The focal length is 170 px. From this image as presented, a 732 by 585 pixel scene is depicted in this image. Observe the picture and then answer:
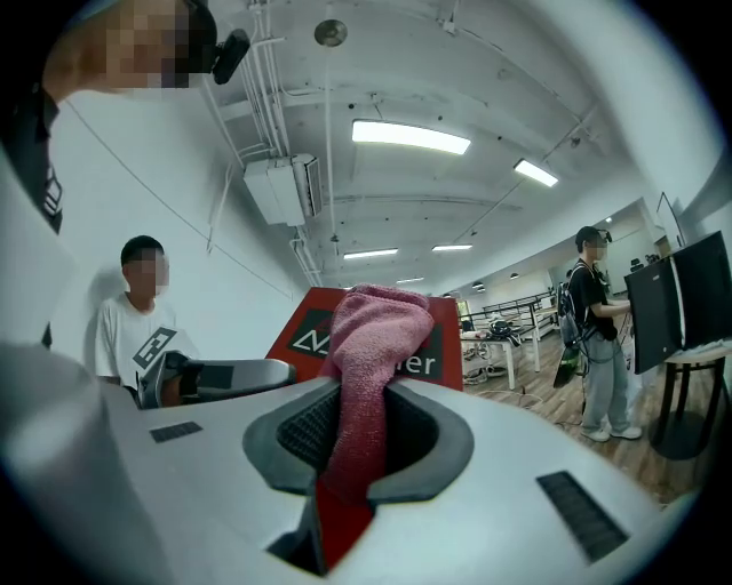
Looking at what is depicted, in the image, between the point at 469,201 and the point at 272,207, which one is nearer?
the point at 272,207

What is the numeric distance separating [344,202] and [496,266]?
184.45 inches

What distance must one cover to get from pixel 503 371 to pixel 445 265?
427.1cm

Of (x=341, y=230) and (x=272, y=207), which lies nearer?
(x=272, y=207)

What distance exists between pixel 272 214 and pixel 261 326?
1486 mm

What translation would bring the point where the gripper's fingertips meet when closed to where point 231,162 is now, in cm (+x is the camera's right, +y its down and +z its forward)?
(-131.2, -132.9, 112.2)

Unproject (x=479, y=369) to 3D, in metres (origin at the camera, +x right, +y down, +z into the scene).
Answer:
(1.990, 1.363, 2.493)

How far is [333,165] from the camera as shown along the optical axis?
2055mm

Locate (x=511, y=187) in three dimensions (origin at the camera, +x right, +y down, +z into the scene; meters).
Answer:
(2.944, -2.049, 2.508)

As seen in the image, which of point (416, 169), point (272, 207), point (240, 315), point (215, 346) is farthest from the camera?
point (416, 169)

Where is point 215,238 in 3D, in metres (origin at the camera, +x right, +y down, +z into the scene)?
(-1.340, -0.474, 1.242)

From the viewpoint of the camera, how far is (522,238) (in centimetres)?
370.6

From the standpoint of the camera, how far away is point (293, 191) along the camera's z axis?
5.721 ft

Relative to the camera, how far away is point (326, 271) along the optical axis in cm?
580.3

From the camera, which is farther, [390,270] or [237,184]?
[390,270]

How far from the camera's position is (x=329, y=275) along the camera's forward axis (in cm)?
590.2

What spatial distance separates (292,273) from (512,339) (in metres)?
4.312

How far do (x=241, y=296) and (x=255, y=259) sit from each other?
26.15 inches

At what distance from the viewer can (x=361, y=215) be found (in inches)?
132.08

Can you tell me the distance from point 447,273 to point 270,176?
19.145 feet

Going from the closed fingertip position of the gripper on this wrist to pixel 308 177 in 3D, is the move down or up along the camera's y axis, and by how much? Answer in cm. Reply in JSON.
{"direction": "up", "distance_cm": 127.1}

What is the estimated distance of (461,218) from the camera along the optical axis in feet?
12.183

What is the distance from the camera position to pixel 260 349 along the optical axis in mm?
1918

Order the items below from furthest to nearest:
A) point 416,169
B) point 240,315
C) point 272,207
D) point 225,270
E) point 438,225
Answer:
point 438,225 > point 416,169 > point 272,207 > point 240,315 > point 225,270

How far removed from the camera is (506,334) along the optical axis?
1.894 meters

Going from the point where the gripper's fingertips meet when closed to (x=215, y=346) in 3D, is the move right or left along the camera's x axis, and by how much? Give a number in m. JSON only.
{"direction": "left", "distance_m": 1.206}

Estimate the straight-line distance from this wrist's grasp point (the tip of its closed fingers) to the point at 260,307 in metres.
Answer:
2.420
